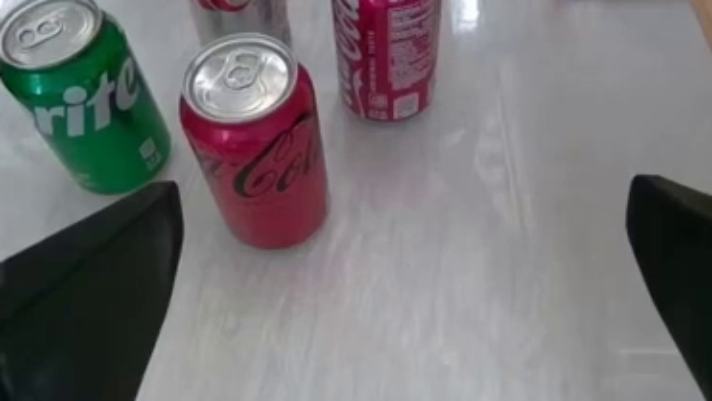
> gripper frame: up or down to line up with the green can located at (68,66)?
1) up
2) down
2)
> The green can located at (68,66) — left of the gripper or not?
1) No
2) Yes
2)
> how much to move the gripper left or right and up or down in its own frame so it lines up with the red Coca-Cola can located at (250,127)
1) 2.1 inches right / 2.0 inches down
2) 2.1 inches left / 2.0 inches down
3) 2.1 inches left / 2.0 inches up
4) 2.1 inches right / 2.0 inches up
2)
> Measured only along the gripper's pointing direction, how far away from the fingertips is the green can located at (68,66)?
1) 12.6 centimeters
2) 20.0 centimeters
2)
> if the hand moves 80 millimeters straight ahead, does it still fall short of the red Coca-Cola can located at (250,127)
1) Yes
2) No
1)
